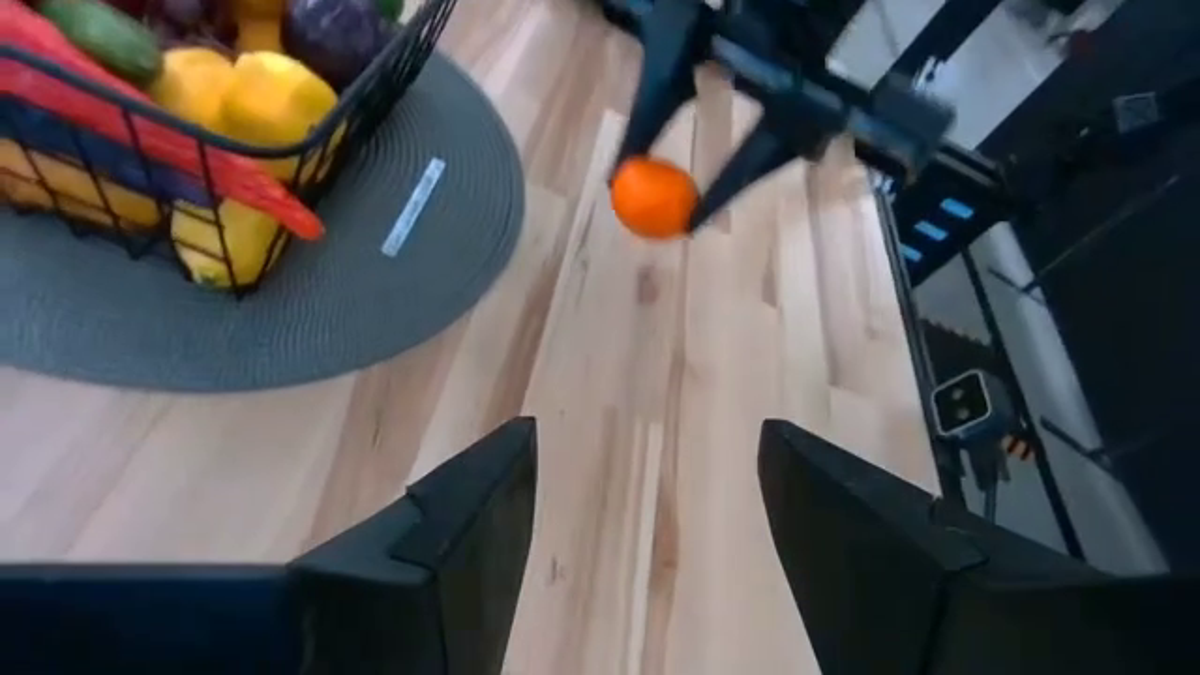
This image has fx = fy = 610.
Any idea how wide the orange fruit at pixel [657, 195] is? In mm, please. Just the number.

42

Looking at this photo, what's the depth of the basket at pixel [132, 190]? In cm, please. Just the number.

25.0

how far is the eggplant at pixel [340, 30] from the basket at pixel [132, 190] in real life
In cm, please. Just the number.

13.5

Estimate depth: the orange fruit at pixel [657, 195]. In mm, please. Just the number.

296

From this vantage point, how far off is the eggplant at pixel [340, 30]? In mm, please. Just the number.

319

